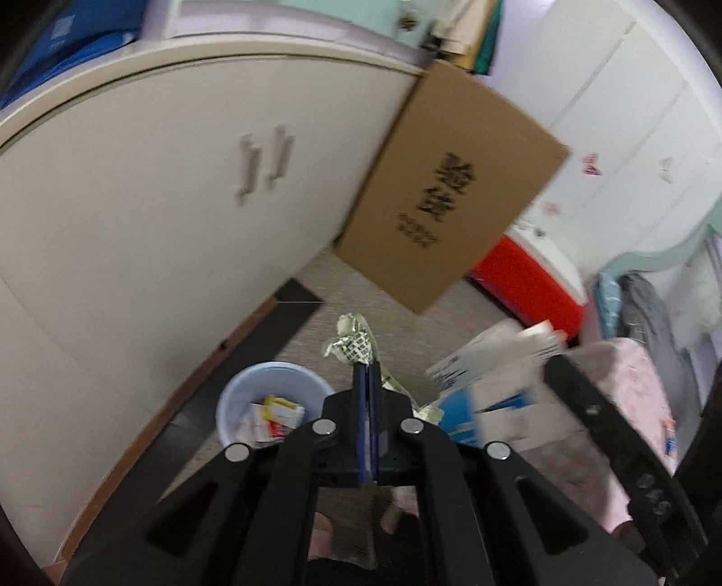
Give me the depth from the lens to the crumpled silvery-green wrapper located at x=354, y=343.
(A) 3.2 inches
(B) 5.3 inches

(B) 5.3 inches

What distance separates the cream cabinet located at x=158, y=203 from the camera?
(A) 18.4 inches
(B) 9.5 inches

(B) 9.5 inches

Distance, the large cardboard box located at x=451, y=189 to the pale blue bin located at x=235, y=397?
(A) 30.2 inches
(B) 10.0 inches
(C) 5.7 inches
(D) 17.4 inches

(A) 30.2 inches

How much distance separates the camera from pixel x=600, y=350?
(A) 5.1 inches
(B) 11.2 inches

(B) 11.2 inches

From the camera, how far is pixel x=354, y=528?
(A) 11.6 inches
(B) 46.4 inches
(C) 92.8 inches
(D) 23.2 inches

(D) 23.2 inches

